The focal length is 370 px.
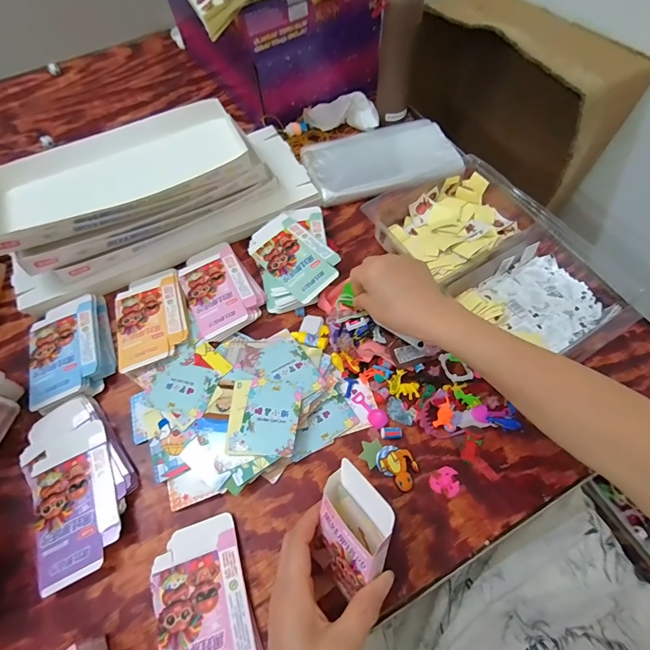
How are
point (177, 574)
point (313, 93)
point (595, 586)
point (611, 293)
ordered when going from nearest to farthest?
point (177, 574)
point (595, 586)
point (611, 293)
point (313, 93)

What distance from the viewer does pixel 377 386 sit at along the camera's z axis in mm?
441

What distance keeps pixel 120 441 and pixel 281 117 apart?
589 mm

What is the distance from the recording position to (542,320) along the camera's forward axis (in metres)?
0.461

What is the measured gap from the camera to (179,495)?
0.392 m

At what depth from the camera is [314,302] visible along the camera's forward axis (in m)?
0.507

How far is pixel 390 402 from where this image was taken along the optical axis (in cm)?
43.3

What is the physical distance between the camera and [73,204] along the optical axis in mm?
481

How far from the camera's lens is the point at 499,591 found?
0.384 metres

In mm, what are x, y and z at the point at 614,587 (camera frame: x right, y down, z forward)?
(314, 285, 397)

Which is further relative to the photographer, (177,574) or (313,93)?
(313,93)

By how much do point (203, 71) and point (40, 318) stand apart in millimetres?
621

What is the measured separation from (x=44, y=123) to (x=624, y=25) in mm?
1127

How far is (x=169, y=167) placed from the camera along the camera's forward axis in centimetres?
50.8

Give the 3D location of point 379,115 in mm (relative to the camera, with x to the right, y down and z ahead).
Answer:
(97, -375, 653)

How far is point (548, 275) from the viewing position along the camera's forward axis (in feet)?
1.652

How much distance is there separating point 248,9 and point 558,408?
0.634 metres

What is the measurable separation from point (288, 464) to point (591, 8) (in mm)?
1007

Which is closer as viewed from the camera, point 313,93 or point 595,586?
point 595,586

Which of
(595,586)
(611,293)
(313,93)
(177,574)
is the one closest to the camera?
(177,574)

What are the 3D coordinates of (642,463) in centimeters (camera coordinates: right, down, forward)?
(24.1, 10.5, 27.7)

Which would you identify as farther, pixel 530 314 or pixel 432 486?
pixel 530 314

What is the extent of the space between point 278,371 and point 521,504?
0.298 meters
